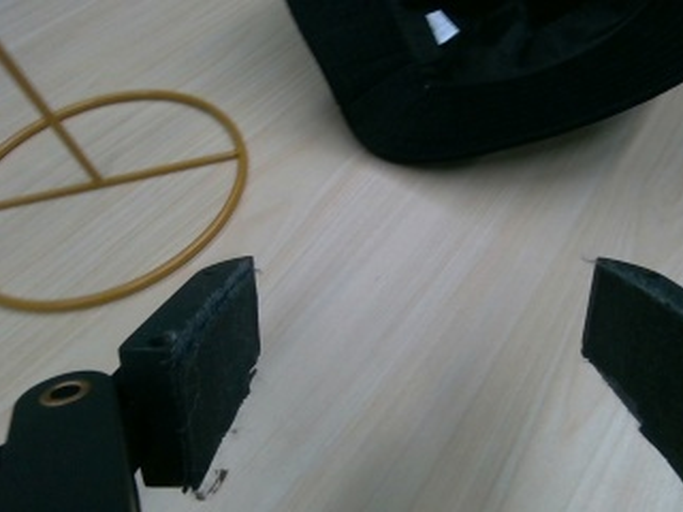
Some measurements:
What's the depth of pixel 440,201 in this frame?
Roughly 9.6 inches from the viewpoint.
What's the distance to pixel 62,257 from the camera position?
Maybe 9.8 inches.
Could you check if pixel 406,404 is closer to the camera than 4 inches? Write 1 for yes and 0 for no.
0
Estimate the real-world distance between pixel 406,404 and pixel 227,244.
Around 4.7 inches, point to point.
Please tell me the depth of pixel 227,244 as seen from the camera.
Close to 9.5 inches.
